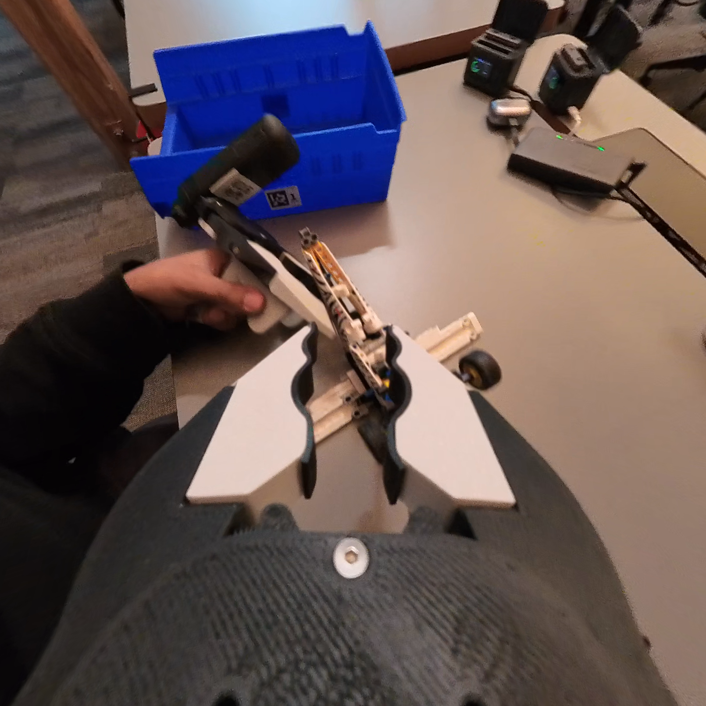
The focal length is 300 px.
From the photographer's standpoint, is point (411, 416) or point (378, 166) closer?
point (411, 416)

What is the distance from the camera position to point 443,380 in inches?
3.80

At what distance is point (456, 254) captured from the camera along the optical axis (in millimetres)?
357

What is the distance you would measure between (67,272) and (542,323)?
177.3 cm

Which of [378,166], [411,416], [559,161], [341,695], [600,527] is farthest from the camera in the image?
[559,161]

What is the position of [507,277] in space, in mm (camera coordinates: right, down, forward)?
(177, -86, 340)

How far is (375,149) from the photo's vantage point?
322mm

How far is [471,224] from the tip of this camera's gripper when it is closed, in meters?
0.30

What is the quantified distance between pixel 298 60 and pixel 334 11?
292mm

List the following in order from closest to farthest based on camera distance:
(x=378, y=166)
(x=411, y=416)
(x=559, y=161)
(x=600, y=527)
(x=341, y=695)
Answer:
(x=341, y=695) → (x=411, y=416) → (x=600, y=527) → (x=378, y=166) → (x=559, y=161)

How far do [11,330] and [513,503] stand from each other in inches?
71.14

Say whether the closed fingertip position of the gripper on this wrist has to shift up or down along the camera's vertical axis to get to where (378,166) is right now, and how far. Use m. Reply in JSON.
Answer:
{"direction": "up", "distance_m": 0.201}

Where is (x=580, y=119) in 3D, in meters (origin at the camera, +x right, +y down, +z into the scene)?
(0.324, -0.334, 0.423)

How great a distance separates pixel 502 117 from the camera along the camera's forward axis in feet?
1.39

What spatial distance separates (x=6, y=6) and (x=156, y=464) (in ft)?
6.18

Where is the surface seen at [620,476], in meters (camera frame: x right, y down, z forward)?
(0.230, 0.106, 0.255)

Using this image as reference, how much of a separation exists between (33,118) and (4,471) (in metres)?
2.68

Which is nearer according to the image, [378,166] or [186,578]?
[186,578]

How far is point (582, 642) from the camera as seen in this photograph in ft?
0.14

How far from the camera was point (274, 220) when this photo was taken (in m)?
0.39

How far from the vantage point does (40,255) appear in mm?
1334

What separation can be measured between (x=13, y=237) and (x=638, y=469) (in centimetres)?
224.6

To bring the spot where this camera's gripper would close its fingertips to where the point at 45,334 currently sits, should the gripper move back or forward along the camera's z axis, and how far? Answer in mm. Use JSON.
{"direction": "forward", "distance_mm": 89}

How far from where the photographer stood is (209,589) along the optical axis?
0.05 metres

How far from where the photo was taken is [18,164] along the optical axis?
5.236ft

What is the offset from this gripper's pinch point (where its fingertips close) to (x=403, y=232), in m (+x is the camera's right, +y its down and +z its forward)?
(0.063, -0.138, 0.221)

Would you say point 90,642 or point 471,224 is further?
point 471,224
